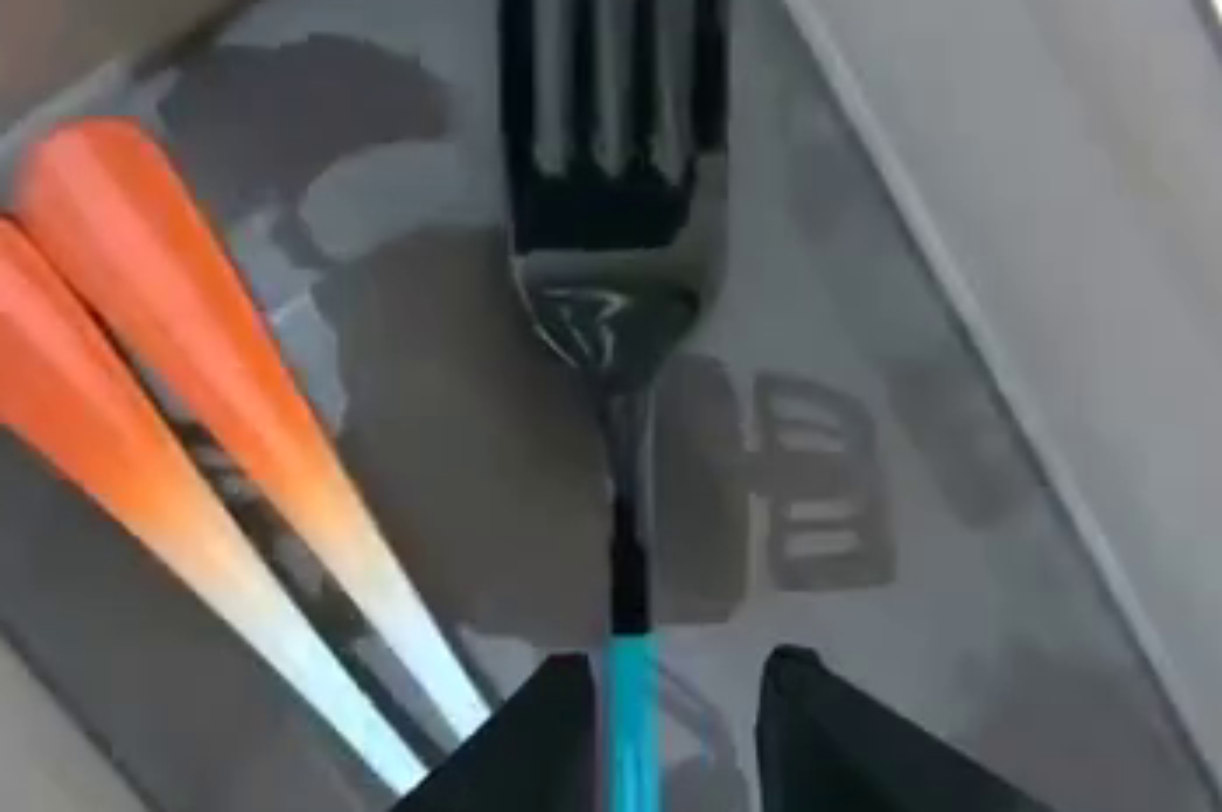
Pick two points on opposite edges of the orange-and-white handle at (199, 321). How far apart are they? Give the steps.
Real size: about 6.8 cm
Edge pixels: (50, 135), (421, 599)
Size in pixels = sqrt((421 - 50)^2 + (599 - 135)^2) = 594 px
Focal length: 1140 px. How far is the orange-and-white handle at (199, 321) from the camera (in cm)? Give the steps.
Depth = focal length * real size / size in pixels = 1140 * 6.8 / 594 = 13.1 cm
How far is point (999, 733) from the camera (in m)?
0.162
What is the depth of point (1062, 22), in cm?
14.2
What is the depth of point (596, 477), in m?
0.147
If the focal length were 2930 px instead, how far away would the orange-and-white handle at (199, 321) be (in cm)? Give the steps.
Depth = focal length * real size / size in pixels = 2930 * 6.8 / 594 = 33.5 cm
